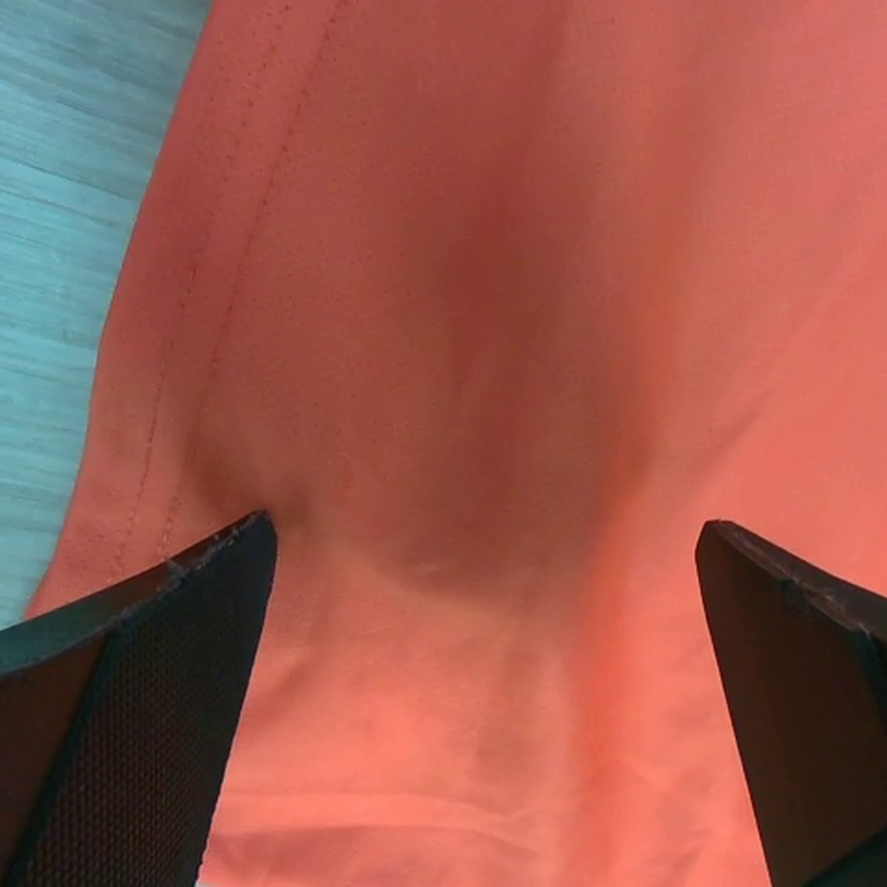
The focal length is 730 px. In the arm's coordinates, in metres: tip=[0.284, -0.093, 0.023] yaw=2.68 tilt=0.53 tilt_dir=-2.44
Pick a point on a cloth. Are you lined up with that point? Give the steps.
Cloth: pixel (509, 291)
Going straight down, the gripper lands at: (477, 505)
Offset right in the image: about 0.006 m
Offset up in the image: about 0.048 m
Image right, in the arm's axes = (cos(yaw), sin(yaw)) = (cos(2.68), sin(2.68)) = (-0.895, 0.445)
Image up, in the arm's axes = (-sin(yaw), cos(yaw)) = (-0.445, -0.895)
Move = offset right * image right + offset up * image up = 0.006 * (-0.895, 0.445) + 0.048 * (-0.445, -0.895) = (-0.027, -0.040) m
Target = tip + move = (0.284, -0.093) + (-0.027, -0.040) = (0.257, -0.133) m
Length of the move = sqrt((-0.027)^2 + (-0.040)^2) = 0.048 m
Lined up (within 0.02 m)? 0.048 >= 0.02, so no
